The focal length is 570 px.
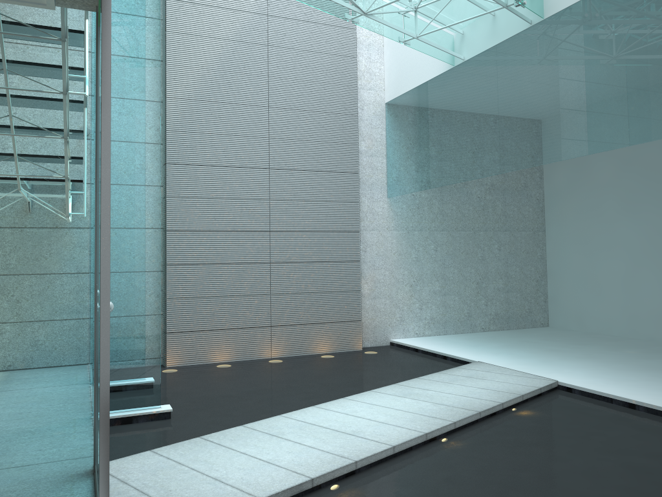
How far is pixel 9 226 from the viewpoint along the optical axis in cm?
491

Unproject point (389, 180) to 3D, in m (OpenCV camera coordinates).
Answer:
(0.65, -0.54, 6.38)

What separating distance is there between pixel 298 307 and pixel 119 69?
2974 mm

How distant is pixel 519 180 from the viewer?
7.20m

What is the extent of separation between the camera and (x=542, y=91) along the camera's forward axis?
427 centimetres

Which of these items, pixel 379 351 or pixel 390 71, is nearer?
pixel 379 351

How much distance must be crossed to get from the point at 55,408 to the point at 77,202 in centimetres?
214

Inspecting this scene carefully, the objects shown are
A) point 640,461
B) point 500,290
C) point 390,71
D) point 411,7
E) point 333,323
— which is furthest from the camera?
point 500,290

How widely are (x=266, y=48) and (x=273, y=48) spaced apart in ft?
0.29

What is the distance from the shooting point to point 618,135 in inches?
144

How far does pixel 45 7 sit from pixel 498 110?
136 inches

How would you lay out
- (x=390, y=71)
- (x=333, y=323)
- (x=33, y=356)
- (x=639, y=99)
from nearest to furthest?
(x=639, y=99)
(x=33, y=356)
(x=333, y=323)
(x=390, y=71)

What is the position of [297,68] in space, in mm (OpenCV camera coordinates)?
(-341, -1636, 5876)

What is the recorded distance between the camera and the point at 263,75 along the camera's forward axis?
573 cm

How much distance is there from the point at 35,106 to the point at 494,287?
17.3ft

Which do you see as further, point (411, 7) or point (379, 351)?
point (379, 351)

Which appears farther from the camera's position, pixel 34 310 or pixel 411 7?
pixel 34 310

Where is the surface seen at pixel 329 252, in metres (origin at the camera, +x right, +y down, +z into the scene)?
(-0.02, 0.24, 5.91)

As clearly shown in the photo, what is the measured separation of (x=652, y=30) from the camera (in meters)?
3.44

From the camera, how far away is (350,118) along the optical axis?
609 centimetres

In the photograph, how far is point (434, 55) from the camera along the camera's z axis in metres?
5.03

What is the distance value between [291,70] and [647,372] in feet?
13.7

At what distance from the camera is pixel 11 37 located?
132 inches
